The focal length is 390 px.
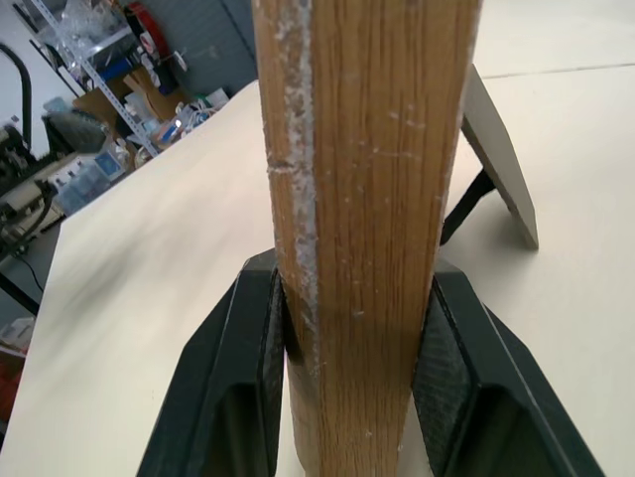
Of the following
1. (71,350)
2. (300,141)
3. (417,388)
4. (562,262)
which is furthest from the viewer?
(71,350)

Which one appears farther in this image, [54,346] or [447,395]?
[54,346]

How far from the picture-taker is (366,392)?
80 mm

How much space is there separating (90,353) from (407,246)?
297 millimetres

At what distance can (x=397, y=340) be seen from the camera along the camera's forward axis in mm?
72

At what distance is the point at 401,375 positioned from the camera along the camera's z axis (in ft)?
0.26

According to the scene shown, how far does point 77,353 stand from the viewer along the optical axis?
0.973ft

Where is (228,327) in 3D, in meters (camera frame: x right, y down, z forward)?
(-0.014, 0.014, 0.063)

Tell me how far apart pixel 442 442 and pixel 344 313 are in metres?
0.03

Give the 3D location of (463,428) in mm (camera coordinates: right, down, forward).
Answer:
(23, 30, 60)

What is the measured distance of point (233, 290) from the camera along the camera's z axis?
0.07 meters

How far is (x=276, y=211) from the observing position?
0.215 ft

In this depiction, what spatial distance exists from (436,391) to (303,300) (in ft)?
0.09

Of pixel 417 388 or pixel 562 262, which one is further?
pixel 562 262

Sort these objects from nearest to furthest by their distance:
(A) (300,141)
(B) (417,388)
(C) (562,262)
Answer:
(A) (300,141) → (B) (417,388) → (C) (562,262)

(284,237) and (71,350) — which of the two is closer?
(284,237)

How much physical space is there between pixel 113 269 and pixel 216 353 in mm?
377

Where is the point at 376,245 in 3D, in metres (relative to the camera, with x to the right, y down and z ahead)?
(0.010, 0.001, 0.063)

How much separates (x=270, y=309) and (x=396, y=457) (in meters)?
0.06

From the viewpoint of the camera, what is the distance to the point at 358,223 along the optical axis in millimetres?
61

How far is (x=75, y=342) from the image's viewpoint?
1.024 ft

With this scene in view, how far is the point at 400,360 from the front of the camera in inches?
2.97

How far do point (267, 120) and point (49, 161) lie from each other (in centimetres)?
26.3
